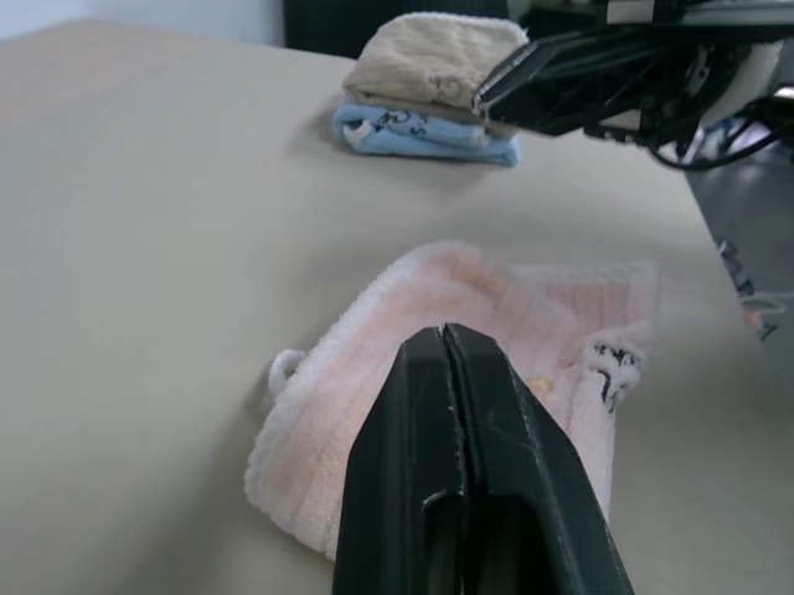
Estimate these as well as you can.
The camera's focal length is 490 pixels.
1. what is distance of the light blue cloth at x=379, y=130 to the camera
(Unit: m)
Approx. 0.432 m.
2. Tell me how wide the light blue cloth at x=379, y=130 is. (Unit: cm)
Approx. 3.4 cm.
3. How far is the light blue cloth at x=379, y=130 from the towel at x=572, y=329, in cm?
Approx. 28.3 cm.
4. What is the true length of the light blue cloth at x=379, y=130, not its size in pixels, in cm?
Approx. 16.7 cm.
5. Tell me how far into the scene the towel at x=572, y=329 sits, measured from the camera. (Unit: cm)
Approx. 22.1 cm.
